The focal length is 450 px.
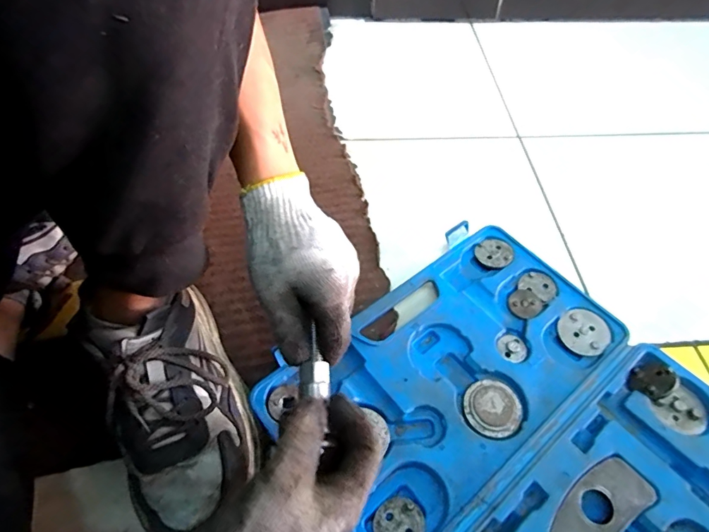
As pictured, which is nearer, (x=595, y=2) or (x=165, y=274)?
(x=165, y=274)

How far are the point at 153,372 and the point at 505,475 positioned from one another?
0.296 m

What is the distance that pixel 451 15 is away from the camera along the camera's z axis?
91.9cm

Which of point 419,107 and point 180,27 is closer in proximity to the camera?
point 180,27

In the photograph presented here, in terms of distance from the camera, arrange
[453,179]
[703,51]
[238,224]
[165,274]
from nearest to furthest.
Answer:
[165,274]
[238,224]
[453,179]
[703,51]

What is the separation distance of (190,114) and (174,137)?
1.4 centimetres

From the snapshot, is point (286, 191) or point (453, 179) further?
point (453, 179)

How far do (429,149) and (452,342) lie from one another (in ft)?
1.446

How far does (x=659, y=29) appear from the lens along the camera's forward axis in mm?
921

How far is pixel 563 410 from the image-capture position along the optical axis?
0.400m

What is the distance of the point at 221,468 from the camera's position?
0.352 m

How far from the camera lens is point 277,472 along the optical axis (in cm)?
26.0

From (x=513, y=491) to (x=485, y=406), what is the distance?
72 millimetres

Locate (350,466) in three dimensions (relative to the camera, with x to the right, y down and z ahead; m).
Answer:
(-0.002, 0.132, 0.295)

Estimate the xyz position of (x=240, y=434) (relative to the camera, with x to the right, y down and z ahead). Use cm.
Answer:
(-9.5, 14.1, 37.9)

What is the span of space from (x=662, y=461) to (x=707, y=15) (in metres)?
1.072

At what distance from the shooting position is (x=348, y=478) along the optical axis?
11.33 inches

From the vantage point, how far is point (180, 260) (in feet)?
1.004

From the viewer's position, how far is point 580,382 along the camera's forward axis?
1.372 feet

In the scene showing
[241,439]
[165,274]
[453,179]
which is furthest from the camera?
[453,179]

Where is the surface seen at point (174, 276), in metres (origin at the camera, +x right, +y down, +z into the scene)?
(-0.124, 0.008, 0.316)

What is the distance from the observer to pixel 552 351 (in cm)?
44.8

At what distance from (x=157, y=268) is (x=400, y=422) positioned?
0.800 ft
